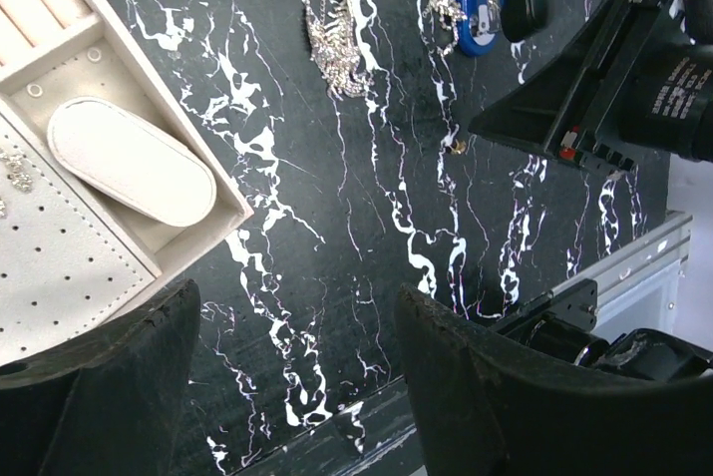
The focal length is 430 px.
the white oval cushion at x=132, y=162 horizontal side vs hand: Left.
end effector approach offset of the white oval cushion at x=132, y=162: 0.06 meters.
